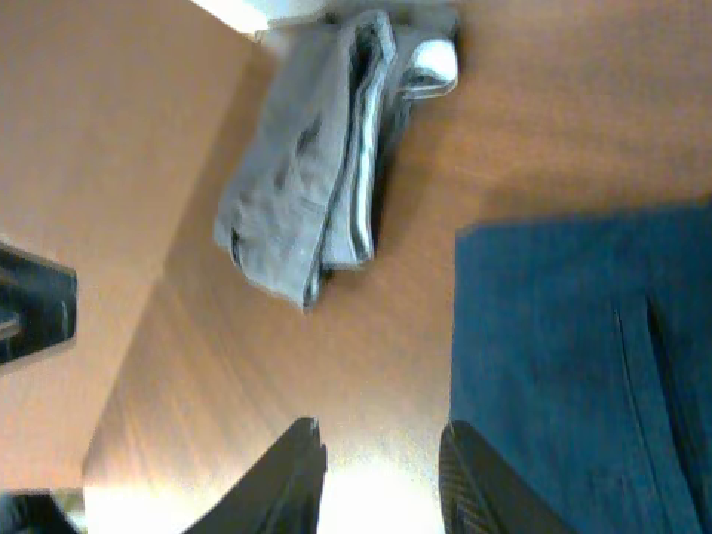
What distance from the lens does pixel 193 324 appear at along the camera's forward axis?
646 millimetres

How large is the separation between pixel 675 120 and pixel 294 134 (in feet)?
1.147

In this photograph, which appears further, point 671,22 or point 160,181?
point 160,181

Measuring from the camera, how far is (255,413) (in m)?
0.468

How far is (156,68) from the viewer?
2.343 feet

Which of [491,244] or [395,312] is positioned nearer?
[491,244]

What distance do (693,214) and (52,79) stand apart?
2.444 feet

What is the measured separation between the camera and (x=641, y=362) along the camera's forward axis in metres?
0.195

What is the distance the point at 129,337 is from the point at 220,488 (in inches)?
17.38

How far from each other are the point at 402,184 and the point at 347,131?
0.061 meters

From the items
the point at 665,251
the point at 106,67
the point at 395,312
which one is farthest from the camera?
the point at 106,67

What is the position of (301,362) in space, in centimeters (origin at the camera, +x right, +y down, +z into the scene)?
(-4.8, 8.5, 43.4)

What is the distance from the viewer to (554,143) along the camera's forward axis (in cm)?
29.3

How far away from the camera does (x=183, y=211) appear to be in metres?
0.805

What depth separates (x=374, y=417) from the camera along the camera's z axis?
1.135ft

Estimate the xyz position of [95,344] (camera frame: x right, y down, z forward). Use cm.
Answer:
(-42.3, 12.7, 80.2)

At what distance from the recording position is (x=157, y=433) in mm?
633
